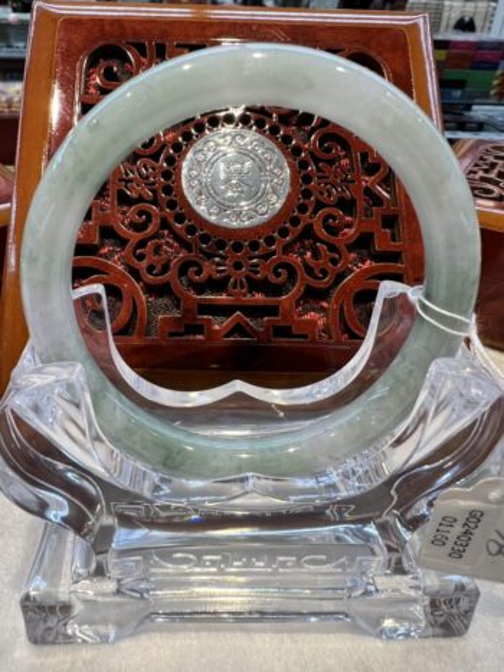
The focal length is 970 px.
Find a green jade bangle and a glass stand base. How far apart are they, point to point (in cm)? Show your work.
Green jade bangle: at (285, 91), depth ≈ 15.0 cm
Glass stand base: at (238, 584), depth ≈ 16.0 cm
Gap in the image plane ≈ 8.0 cm
Depth gap = 16.0 − 15.0 = 1.0 cm
Straight-line distance = √(gap in the image plane² + depth gap²) = √(8.0² + 1.0²) = 8.1 cm
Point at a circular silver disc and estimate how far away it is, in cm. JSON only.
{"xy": [235, 179], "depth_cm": 19.9}
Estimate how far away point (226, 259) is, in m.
0.204
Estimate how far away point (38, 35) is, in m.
0.201
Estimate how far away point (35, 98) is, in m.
0.200
